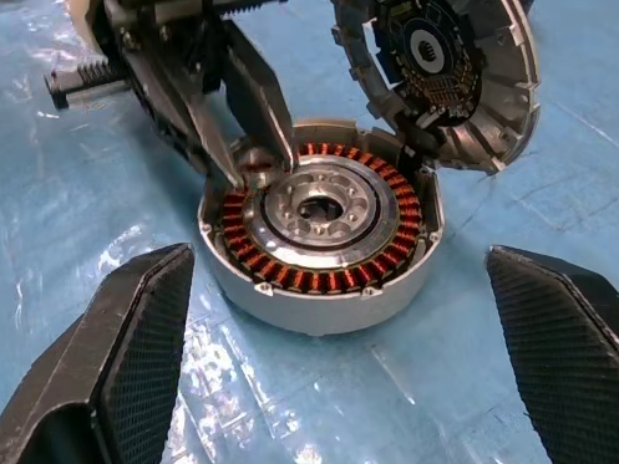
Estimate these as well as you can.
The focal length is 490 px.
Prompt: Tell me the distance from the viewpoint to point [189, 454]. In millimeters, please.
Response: 163

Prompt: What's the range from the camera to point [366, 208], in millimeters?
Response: 191

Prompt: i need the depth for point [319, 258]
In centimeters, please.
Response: 17.8

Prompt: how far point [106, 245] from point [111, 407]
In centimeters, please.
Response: 17.0

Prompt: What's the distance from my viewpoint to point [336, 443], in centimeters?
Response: 16.7

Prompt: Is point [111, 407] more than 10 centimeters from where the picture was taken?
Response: No.

